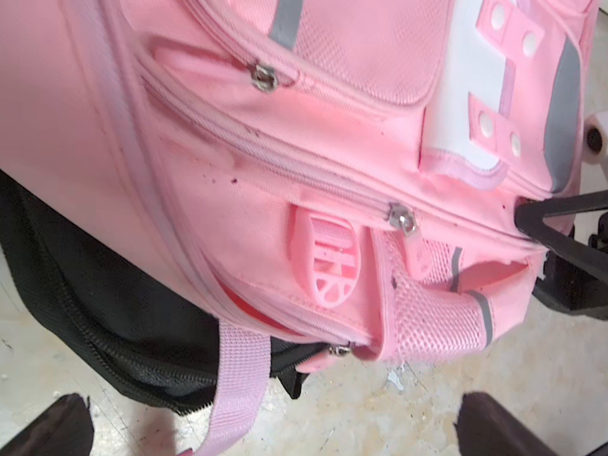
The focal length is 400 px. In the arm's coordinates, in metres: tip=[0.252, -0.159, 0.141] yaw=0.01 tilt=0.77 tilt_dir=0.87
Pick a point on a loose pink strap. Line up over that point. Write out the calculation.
Loose pink strap: pixel (238, 388)
Going straight down, the gripper lands at: (133, 323)
Error right in the image: about 0.023 m
Error up in the image: about -0.014 m
Image right, in the arm's axes = (cos(yaw), sin(yaw)) = (cos(0.01), sin(0.01)) = (1.000, 0.010)
Image up, in the arm's axes = (-sin(yaw), cos(yaw)) = (-0.010, 1.000)
Move = error right * image right + error up * image up = 0.023 * (1.000, 0.010) + (-0.014) * (-0.010, 1.000) = (0.023, -0.014) m
Target = tip + move = (0.252, -0.159) + (0.023, -0.014) = (0.275, -0.173) m
Length of the move = sqrt(0.023^2 + (-0.014)^2) = 0.027 m
Lined up before moving (within 0.02 m)? 0.027 >= 0.02, so no
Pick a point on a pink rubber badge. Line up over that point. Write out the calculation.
Pink rubber badge: pixel (329, 263)
Going straight down, the gripper lands at: (133, 323)
Error right in the image: about 0.051 m
Error up in the image: about 0.031 m
Image right, in the arm's axes = (cos(yaw), sin(yaw)) = (cos(0.01), sin(0.01)) = (1.000, 0.010)
Image up, in the arm's axes = (-sin(yaw), cos(yaw)) = (-0.010, 1.000)
Move = error right * image right + error up * image up = 0.051 * (1.000, 0.010) + 0.031 * (-0.010, 1.000) = (0.051, 0.032) m
Target = tip + move = (0.252, -0.159) + (0.051, 0.032) = (0.303, -0.127) m
Length of the move = sqrt(0.051^2 + 0.032^2) = 0.060 m
Lined up before moving (within 0.02 m)? 0.060 >= 0.02, so no
